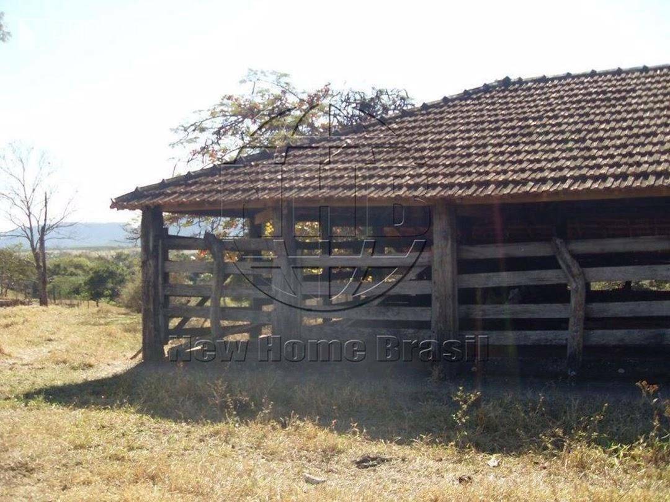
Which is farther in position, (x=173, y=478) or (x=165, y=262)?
(x=165, y=262)

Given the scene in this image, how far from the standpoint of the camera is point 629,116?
1000 cm

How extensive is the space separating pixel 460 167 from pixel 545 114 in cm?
226

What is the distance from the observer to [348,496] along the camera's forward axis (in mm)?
5145

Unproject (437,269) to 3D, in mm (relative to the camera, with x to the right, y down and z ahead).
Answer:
(1305, 233, 9219)

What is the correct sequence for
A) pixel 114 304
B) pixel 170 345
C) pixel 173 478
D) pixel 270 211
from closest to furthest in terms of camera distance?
pixel 173 478 < pixel 270 211 < pixel 170 345 < pixel 114 304

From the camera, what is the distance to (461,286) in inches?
369

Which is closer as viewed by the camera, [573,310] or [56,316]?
[573,310]

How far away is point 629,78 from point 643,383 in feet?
20.5

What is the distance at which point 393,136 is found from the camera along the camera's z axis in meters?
11.0

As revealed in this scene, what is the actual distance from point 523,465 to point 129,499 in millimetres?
3176

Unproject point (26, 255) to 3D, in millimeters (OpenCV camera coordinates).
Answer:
(-15752, 206, 37094)

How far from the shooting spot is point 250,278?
1080cm

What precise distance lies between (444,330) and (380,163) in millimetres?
2510

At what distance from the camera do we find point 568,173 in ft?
28.1

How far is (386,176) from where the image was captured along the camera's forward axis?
31.4 feet

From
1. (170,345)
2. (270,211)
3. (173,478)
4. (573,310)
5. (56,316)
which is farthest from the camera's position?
(56,316)

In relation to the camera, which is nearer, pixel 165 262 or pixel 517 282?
pixel 517 282

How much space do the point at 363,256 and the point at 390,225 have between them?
6.24 feet

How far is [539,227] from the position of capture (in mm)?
10219

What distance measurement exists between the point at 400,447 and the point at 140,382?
13.1 ft

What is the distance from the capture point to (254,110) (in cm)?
2195

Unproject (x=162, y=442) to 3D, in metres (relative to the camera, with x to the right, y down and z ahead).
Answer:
(-1.62, 1.80, 6.80)
